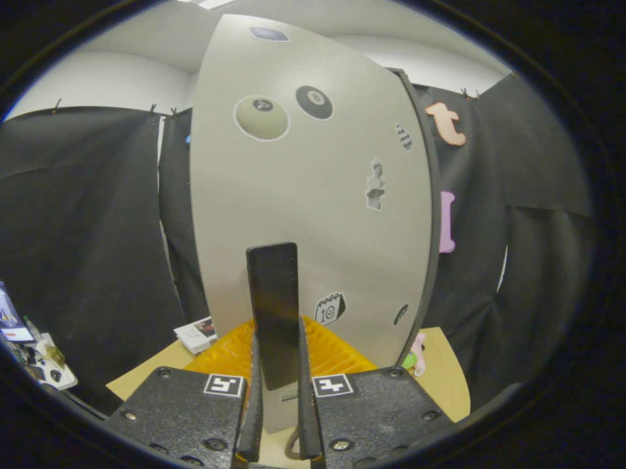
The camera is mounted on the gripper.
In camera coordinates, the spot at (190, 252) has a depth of 85.8 centimetres.
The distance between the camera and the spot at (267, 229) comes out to 11.6 centimetres.
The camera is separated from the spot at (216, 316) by 9.8 centimetres.
